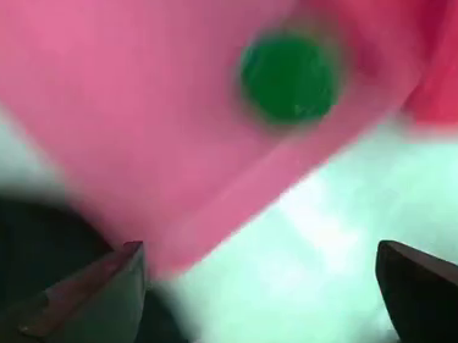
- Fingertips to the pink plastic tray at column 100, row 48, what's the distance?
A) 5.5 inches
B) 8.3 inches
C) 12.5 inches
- B
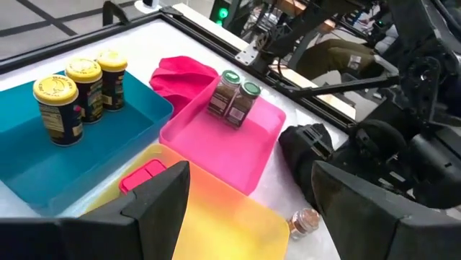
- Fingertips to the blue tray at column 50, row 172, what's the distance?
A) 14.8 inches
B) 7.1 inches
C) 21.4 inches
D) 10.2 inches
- A
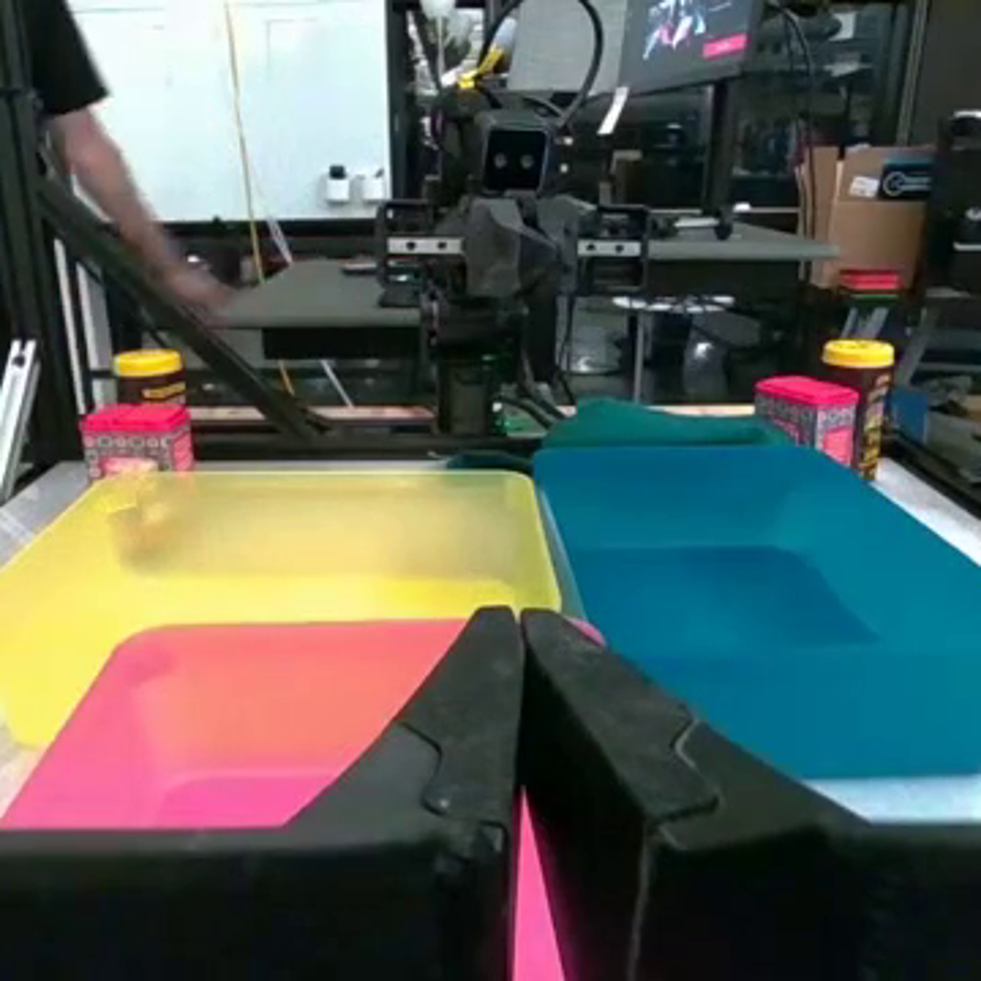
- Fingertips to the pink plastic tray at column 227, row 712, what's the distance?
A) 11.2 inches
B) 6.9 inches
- A
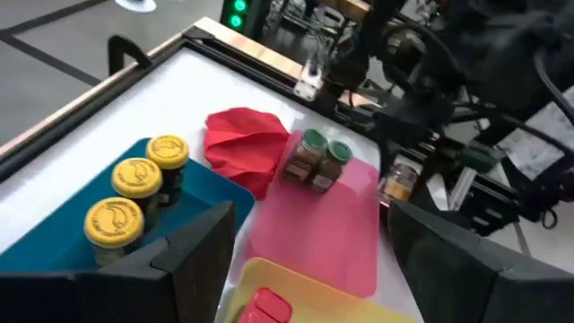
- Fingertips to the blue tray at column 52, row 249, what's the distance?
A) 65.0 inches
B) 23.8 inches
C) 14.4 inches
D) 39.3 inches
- C
